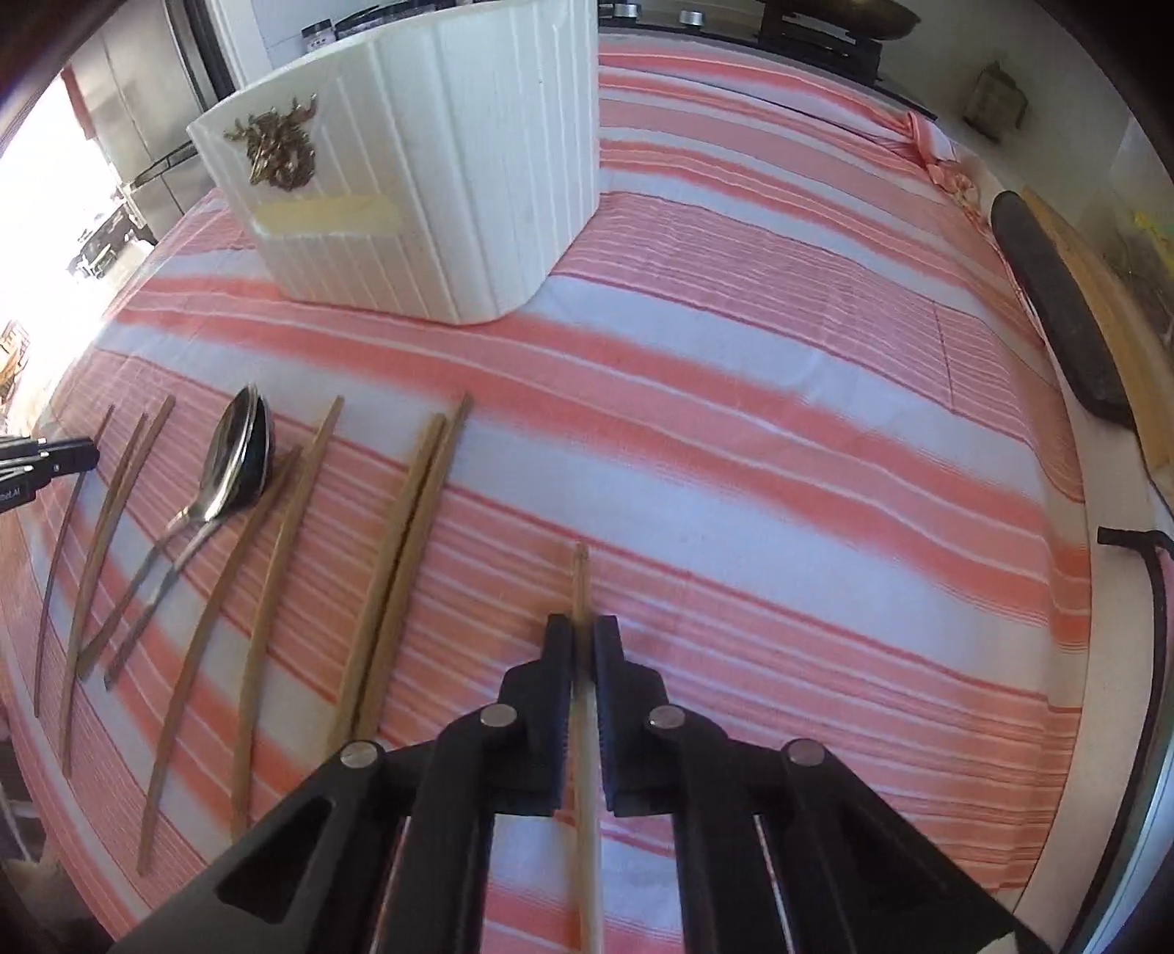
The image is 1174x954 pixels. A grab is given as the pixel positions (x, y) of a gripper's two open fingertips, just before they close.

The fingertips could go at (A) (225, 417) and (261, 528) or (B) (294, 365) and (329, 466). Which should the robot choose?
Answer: A

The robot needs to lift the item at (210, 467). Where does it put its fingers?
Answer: [[258, 545], [281, 371]]

